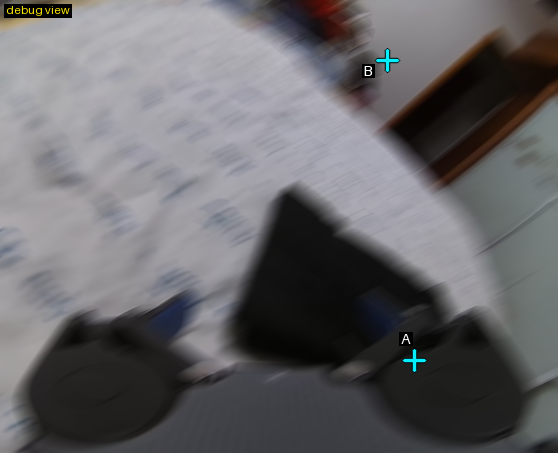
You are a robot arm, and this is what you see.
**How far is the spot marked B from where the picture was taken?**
Its depth is about 2.063 metres.

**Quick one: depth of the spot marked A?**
I'd say 0.058 metres.

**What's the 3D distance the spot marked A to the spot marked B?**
~2.891 metres

